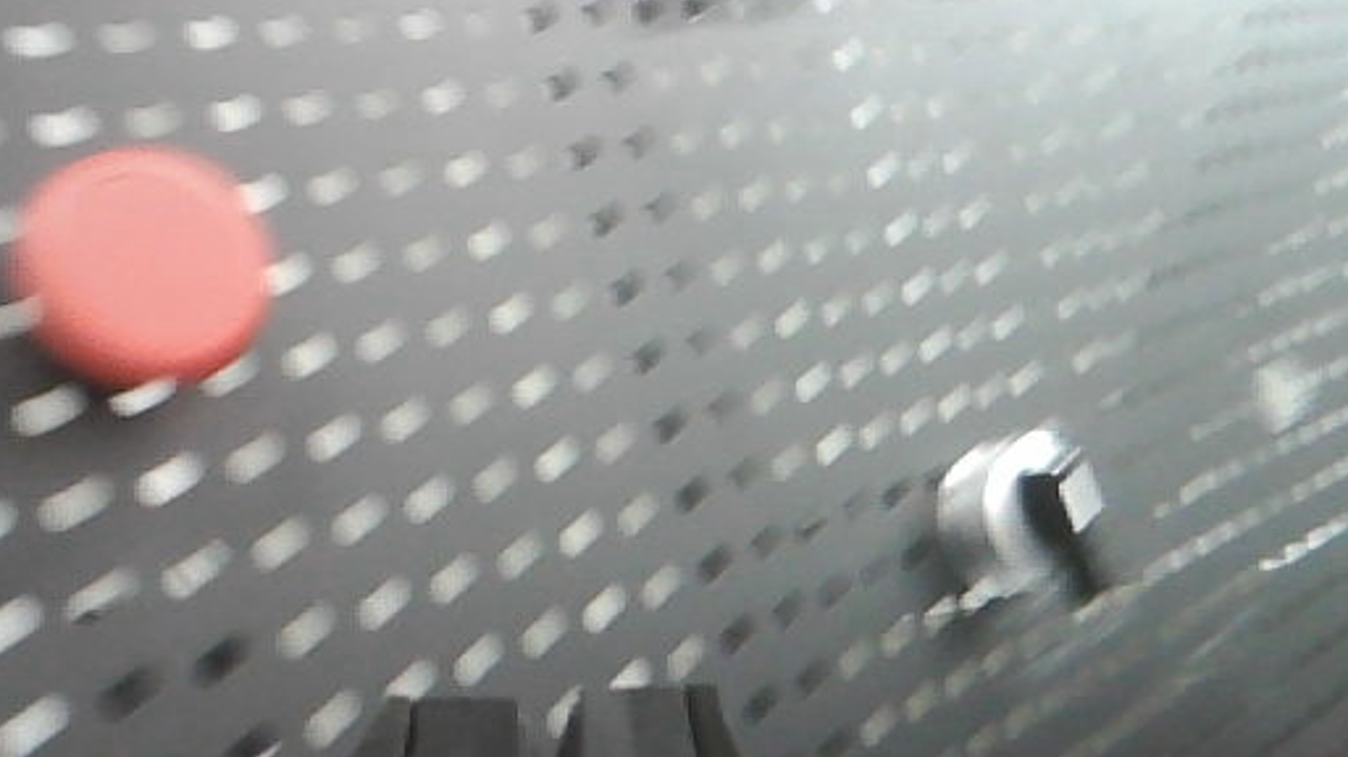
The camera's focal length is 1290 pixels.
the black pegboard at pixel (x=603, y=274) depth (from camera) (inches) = 10.9
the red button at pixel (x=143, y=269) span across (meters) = 0.040
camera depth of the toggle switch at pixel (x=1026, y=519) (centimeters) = 31.1
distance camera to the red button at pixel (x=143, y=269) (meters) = 0.198
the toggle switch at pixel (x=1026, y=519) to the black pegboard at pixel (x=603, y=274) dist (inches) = 4.8
